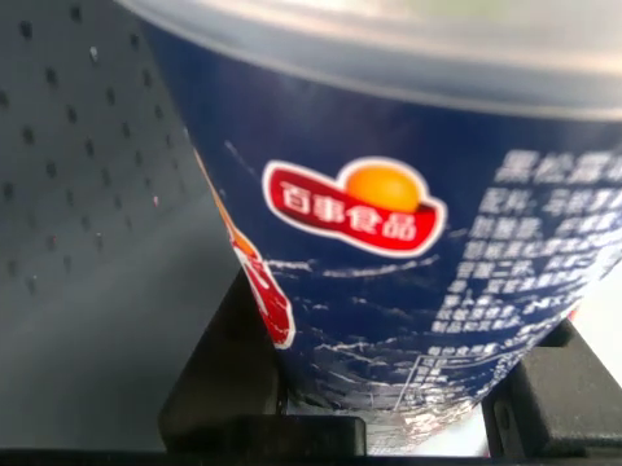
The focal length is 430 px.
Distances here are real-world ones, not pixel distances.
**Question:** distance between point [161, 162] and point [127, 431]?
**Answer:** 17.6 centimeters

**Question:** What depth would a depth sensor at the camera report for point [26, 29]?
**Answer:** 20.9 centimeters

**Question:** Who's closer to the camera, point [60, 382] or point [161, 162]?
**Answer:** Point [60, 382]

**Question:** Looking at this photo, what's the depth of point [121, 315]?
**Answer:** 28.6 centimeters

**Question:** Depth reading at point [5, 171]?
**Answer:** 23.7 centimeters

**Question:** How far is point [73, 170] to point [5, 171]?
**Answer:** 3.4 centimeters

